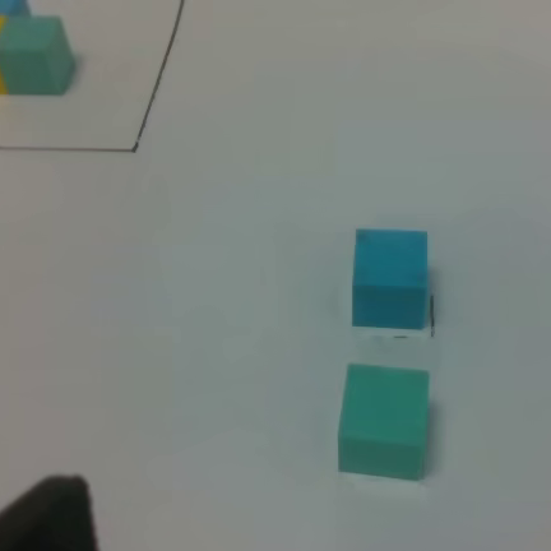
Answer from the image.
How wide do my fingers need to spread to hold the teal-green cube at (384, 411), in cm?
4.1 centimeters

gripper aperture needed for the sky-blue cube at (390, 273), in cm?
4.0 centimeters

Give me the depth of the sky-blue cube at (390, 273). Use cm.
41.7 centimeters

